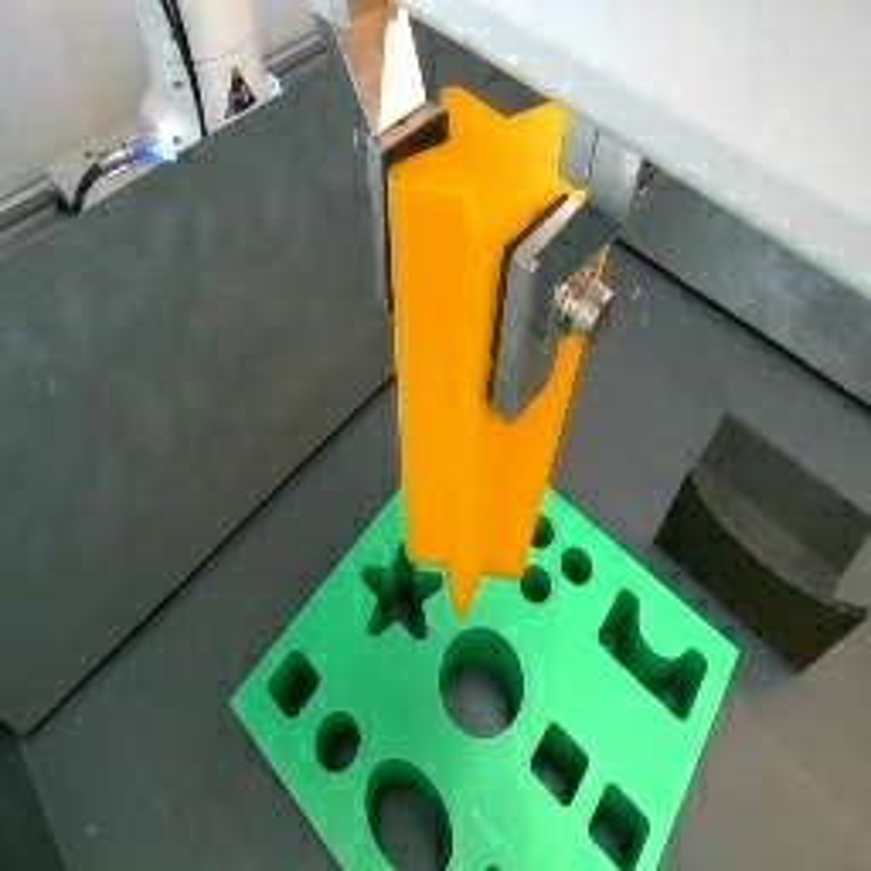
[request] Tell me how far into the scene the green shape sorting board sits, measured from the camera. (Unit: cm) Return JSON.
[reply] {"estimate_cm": 32.8}
